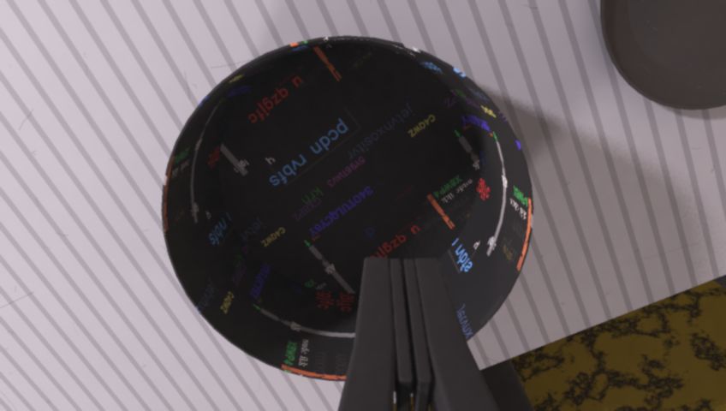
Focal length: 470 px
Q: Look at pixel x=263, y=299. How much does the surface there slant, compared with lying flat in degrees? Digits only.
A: 88
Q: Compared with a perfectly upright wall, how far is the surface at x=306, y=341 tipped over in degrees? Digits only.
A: 1
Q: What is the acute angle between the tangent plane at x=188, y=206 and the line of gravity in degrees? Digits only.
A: 1
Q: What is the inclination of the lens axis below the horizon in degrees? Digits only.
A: 70
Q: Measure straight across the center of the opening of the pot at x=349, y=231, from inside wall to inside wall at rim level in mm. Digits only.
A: 189
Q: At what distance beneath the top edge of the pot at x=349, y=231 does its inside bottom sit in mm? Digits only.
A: 93
